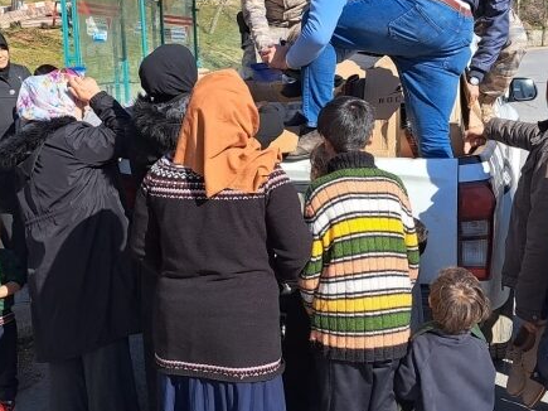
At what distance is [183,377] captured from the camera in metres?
3.07

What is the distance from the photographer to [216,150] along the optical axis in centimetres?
278

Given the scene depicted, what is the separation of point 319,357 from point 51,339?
4.59 ft

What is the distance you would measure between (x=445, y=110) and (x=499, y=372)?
1.64m

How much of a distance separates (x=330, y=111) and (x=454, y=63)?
1.65 metres

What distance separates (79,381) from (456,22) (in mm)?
2537

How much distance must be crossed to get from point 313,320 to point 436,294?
0.45 m

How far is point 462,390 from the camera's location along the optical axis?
310cm

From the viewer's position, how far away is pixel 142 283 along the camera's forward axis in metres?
3.94

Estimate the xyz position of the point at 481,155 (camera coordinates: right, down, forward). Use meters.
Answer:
(1.07, -0.26, 4.45)

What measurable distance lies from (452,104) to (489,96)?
3.66 feet

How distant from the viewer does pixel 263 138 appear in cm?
372

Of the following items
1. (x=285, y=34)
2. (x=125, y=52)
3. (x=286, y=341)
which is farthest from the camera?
(x=125, y=52)

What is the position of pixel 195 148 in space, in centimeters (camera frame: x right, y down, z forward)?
(-26, -19, 283)

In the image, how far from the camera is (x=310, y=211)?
304 centimetres

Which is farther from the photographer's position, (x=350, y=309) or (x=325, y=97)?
(x=325, y=97)

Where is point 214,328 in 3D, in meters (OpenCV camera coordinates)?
(-0.20, 0.42, 2.94)

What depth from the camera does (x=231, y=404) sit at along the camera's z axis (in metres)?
3.03

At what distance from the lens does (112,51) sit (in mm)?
14151

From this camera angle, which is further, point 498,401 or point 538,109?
point 538,109

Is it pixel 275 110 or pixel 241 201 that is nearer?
pixel 241 201

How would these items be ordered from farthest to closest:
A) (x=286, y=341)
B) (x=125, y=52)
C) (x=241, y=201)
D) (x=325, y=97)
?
(x=125, y=52), (x=325, y=97), (x=286, y=341), (x=241, y=201)

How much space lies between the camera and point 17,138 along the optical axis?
153 inches
